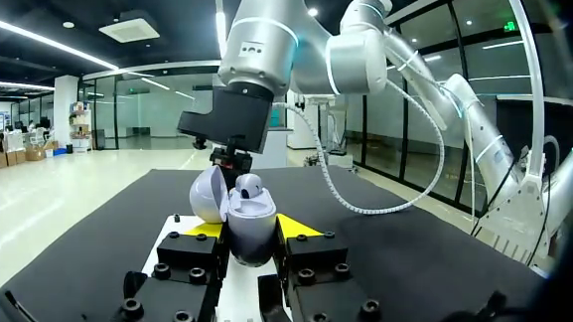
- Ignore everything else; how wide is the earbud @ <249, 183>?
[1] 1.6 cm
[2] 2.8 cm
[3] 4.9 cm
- 1
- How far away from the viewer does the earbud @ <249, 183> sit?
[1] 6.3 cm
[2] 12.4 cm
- 2
